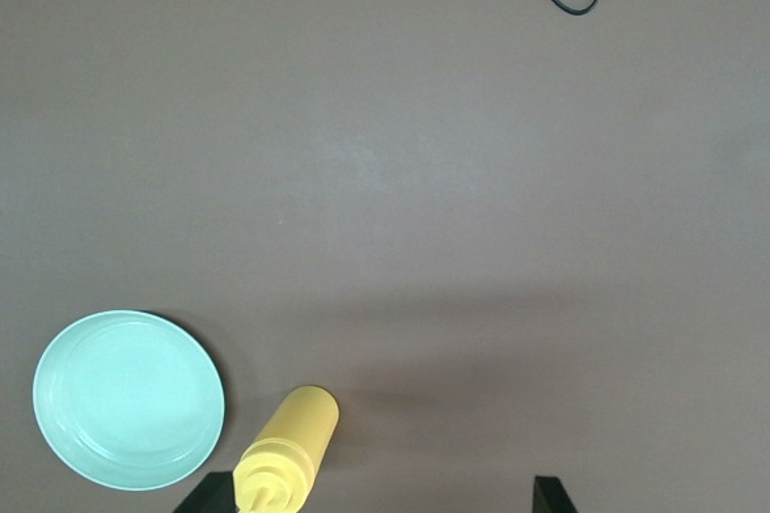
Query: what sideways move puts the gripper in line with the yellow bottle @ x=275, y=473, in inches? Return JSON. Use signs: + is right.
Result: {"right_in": -4.0}
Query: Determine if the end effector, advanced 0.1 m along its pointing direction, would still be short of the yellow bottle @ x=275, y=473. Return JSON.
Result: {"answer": true}
